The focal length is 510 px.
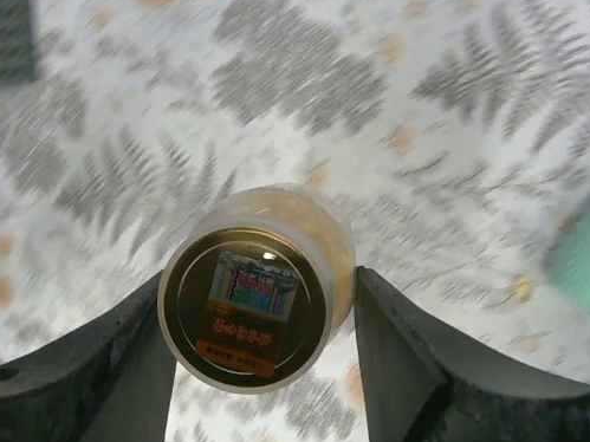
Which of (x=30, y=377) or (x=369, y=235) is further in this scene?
(x=369, y=235)

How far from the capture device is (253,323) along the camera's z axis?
4.34 inches

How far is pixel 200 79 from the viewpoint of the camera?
0.363 metres

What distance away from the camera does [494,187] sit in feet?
1.047

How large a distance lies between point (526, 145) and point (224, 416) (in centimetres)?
27.5

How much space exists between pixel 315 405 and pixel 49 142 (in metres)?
0.288

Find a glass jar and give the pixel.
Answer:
(257, 325)

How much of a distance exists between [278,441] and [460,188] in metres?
0.215

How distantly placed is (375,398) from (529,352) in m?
0.240

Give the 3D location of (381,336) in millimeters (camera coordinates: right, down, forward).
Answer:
(18, 25, 111)

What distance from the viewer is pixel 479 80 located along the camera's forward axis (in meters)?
0.318

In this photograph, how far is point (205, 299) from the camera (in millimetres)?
110

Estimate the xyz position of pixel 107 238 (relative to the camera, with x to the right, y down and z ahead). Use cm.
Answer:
(-14.6, 1.3, 39.0)

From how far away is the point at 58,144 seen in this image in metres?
0.396

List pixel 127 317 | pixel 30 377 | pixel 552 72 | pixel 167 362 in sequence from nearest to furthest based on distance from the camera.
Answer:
pixel 30 377 → pixel 127 317 → pixel 167 362 → pixel 552 72

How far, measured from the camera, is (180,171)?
0.371 meters

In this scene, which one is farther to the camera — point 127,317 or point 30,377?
point 127,317

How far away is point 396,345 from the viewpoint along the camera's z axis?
0.098m
